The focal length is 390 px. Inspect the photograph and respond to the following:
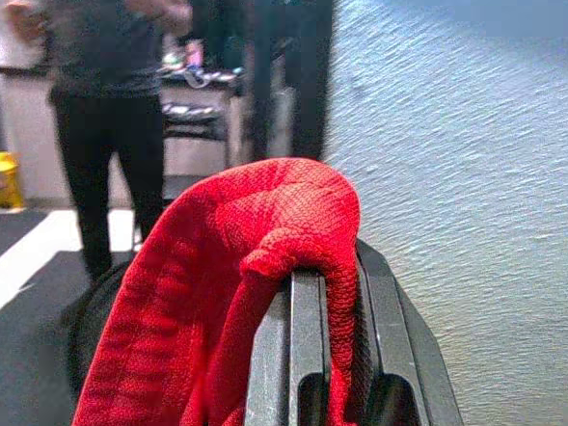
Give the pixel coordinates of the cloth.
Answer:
[227, 263]

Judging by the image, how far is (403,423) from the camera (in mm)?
65

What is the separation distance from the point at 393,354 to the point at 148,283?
6.9 cm

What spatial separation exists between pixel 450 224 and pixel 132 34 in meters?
1.053

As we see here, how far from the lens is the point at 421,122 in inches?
9.14

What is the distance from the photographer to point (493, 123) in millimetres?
239

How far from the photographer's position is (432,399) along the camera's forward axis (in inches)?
2.49

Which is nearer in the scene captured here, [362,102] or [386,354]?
[386,354]

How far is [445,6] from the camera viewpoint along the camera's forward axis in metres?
0.209

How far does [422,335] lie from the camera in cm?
7.2

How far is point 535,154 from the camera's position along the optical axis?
0.250 meters

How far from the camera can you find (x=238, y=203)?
99 millimetres

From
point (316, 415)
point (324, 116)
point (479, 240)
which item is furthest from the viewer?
point (479, 240)

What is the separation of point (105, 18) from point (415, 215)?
1.054 m

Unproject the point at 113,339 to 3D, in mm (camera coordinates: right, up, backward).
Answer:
(-48, -36, -111)

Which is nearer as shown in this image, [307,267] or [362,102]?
[307,267]

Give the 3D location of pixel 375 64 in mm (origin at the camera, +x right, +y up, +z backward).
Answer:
(52, 84, -215)

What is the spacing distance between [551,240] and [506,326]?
3.05 inches
